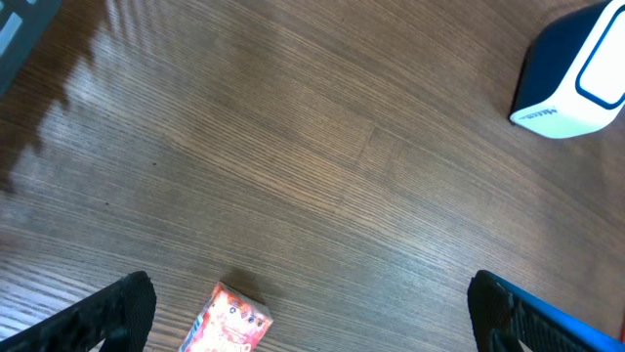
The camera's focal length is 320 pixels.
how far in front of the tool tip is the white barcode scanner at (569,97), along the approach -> 24.2 cm.
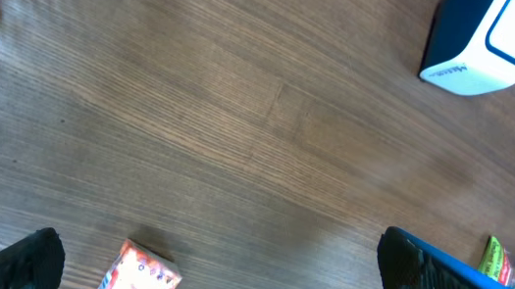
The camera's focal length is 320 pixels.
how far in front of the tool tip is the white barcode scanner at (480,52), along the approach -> 24.2 cm.
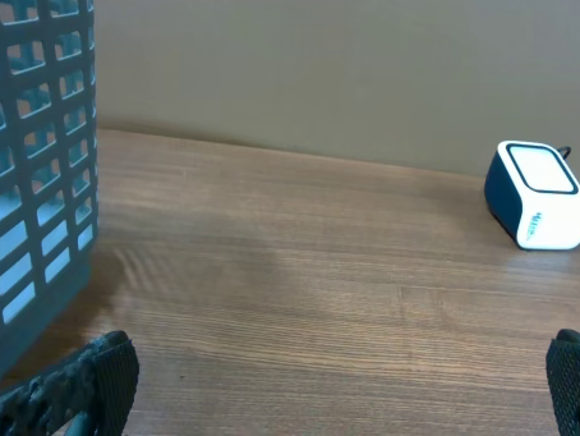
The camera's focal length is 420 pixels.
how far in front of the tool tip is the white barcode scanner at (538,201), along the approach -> 34.2 cm.
